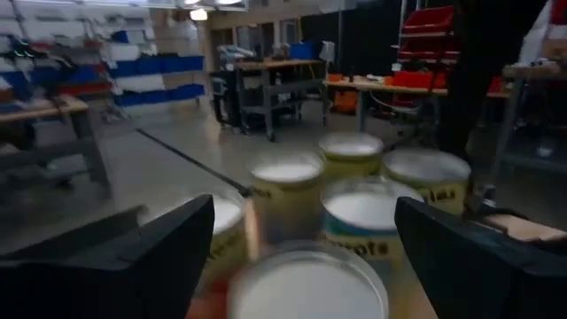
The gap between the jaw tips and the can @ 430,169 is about 7 inches.
